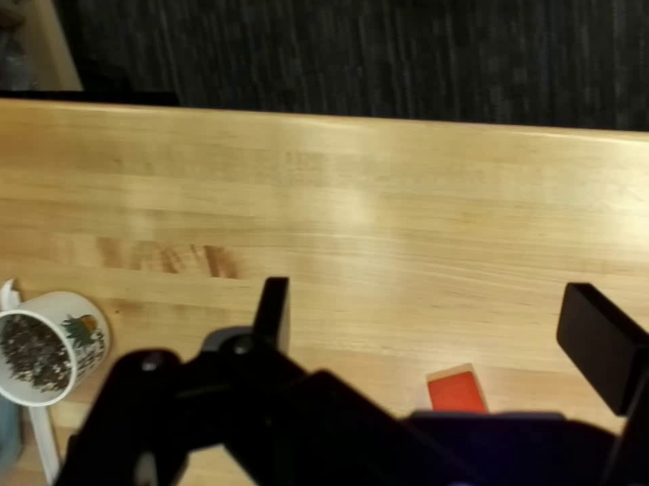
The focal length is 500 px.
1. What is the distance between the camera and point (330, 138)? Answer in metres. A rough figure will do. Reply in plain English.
Point (330, 138) sits 0.36 m from the camera.
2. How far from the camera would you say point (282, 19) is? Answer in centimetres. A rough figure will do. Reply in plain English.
From where the picture was taken, point (282, 19) is about 127 cm away.
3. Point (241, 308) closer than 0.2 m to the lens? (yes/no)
no
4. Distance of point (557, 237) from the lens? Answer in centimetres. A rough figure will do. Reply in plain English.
In this image, the depth of point (557, 237) is roughly 35 cm.
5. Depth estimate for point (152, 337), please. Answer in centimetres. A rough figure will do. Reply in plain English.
In camera coordinates, point (152, 337) has a depth of 43 cm.
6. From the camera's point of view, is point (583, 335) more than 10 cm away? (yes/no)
yes
